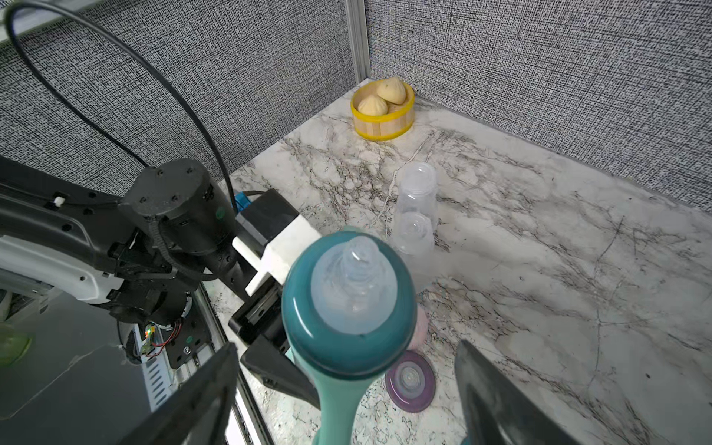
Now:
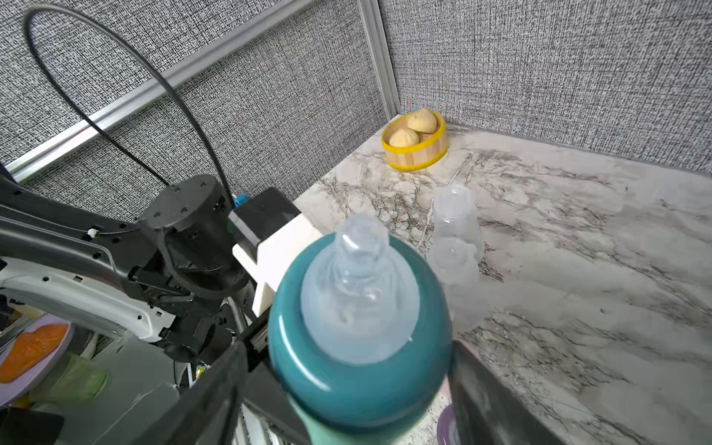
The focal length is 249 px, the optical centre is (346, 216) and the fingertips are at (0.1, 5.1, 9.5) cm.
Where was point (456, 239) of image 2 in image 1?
[418, 214]
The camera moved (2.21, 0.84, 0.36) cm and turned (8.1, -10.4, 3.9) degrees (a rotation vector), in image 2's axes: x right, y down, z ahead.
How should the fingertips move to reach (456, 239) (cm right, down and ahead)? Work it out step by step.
Same point in image 1: (418, 214)
Lens distortion: small
Corrected for the turn = (418, 214) rotated by (-8.1, 10.4, -3.9) degrees = (472, 244)
Disparity in x = 472 - 456 = 16 px
Pixels from centre = 472 - 346 = 126 px
Depth = (focal length * move right - pixels from centre * move ahead) / disparity = (249 * 2.21 - 126 * 0.36) / 16 = (550.29 - 45.36) / 16 = 504.93 / 16 = 31.6 cm
Right of the camera = (x - centre x) * depth / focal length = (456 - 346) * 31.6 / 249 = 14.0 cm
Down from the camera = (y - centre y) * depth / focal length = (239 - 216) * 31.6 / 249 = 2.9 cm
From the fingertips = (right, down, depth) - fingertips = (14.0, 2.9, 31.6) - (0.1, 5.1, 9.5) = (13.9, -2.2, 22.1) cm
Would closing now pinch that exact spot? no
